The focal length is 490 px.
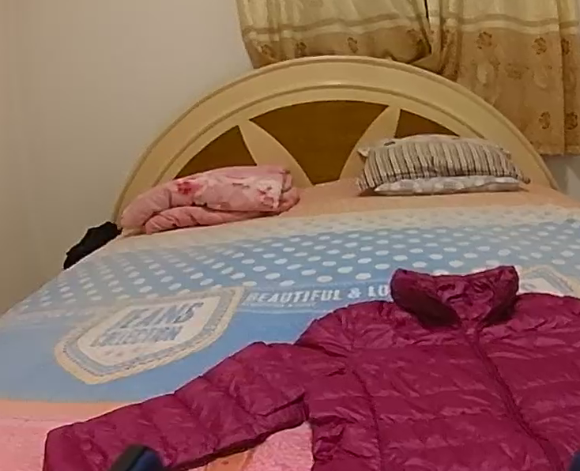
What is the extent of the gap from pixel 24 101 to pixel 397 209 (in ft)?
6.162

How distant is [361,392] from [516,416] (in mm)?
163

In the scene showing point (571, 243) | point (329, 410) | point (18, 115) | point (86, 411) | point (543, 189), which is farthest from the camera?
point (18, 115)

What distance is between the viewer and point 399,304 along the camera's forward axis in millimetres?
675

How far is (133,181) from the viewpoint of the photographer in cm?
205.2

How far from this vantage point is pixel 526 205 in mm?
1362

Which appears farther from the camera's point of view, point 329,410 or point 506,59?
point 506,59

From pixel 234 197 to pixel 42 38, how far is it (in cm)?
145.8

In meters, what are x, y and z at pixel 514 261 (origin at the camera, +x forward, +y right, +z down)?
(0.879, 0.437, 0.042)

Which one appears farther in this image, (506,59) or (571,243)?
(506,59)

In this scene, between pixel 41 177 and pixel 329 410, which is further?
pixel 41 177

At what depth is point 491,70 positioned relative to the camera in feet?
5.930

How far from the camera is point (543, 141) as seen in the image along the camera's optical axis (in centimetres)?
180.3

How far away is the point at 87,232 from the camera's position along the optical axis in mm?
2150

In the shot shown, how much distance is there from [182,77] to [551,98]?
155.5cm

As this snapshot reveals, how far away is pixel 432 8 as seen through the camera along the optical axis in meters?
1.757

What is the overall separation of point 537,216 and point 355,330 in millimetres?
841

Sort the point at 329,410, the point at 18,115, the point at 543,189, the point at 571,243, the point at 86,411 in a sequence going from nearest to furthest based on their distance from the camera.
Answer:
the point at 329,410
the point at 86,411
the point at 571,243
the point at 543,189
the point at 18,115

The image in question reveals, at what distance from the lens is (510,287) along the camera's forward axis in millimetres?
610

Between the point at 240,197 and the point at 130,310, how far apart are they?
0.688 m

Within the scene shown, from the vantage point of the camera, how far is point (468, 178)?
5.239ft

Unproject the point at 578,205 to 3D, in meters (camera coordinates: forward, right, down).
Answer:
(1.364, 0.914, -0.123)

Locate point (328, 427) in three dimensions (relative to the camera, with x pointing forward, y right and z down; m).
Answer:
(0.430, 0.033, 0.180)
